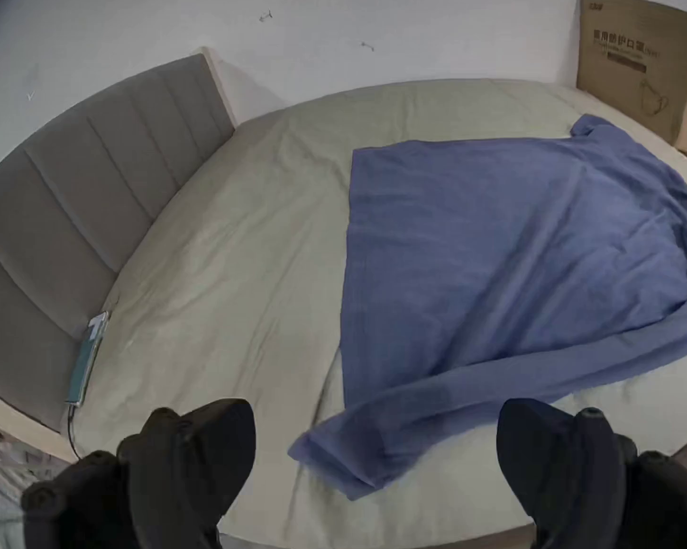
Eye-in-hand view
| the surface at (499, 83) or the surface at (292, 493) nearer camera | surface at (292, 493) |
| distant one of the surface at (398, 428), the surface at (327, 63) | surface at (327, 63) |
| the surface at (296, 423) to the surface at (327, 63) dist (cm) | 108.7 |
